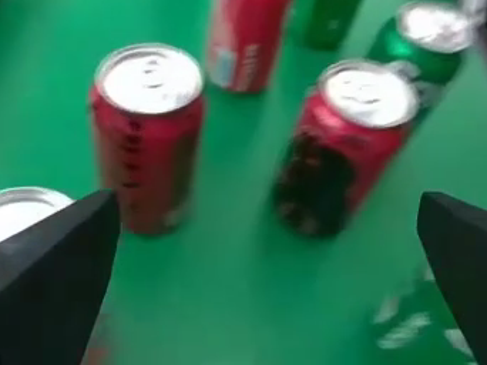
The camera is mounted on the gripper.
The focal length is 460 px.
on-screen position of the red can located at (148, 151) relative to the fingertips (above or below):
above
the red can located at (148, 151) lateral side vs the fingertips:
left
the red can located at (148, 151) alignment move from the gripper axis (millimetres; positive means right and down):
-53, 40
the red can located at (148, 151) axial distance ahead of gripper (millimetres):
131
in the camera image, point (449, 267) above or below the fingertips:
below
